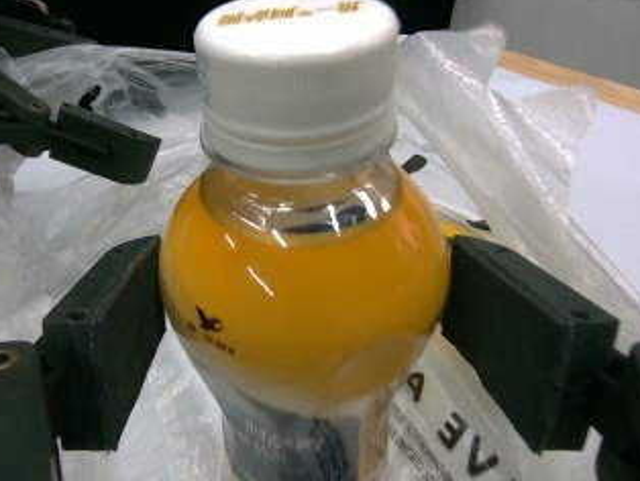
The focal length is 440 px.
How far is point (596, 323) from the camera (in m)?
0.066
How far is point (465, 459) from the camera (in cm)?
16.8
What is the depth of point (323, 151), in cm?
6.1
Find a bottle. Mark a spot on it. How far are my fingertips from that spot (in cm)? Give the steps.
Where the fingertips would meet: at (303, 262), depth ≈ 11.2 cm
Bottle: at (306, 247), depth ≈ 6.8 cm
Forward = object depth - fingertip depth = 6.8 - 11.2 = -4.4 cm
Right of the fingertips ≈ -0.3 cm
Down from the fingertips ≈ -0.5 cm
Total distance = √(forward² + right² + down²) = √((-4.4)² + (-0.3)² + (-0.5)²) = 4.4 cm
